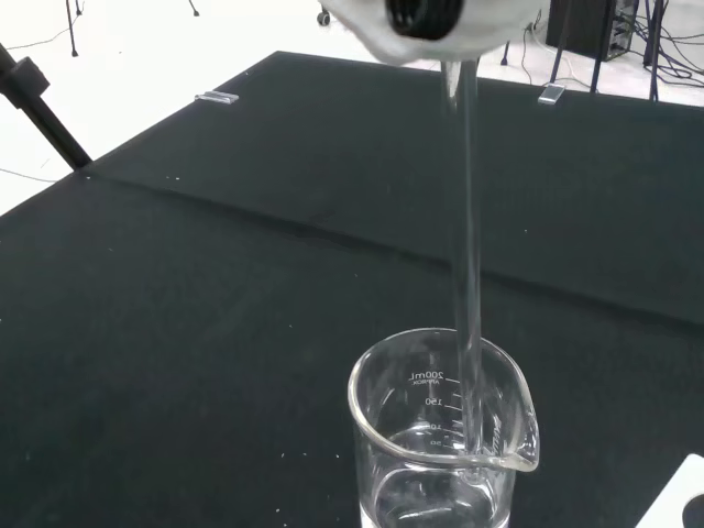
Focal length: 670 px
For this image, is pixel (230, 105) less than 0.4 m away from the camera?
no
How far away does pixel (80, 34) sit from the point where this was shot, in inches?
roughly 125.5 in
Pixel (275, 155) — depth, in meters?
roughly 0.615 m
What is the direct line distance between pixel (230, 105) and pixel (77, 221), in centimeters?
roughly 23.6 cm
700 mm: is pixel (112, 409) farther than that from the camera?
no
